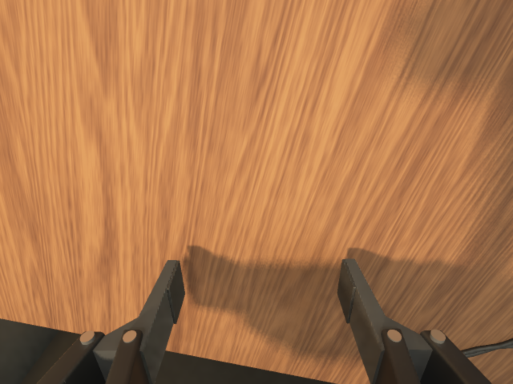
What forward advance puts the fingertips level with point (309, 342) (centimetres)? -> Approximately 1.5 centimetres
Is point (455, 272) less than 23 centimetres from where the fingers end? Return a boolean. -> True
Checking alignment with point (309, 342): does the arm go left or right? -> Right
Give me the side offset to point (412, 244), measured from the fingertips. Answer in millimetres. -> Right by 79 millimetres
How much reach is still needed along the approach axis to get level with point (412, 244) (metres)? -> Approximately 0.011 metres
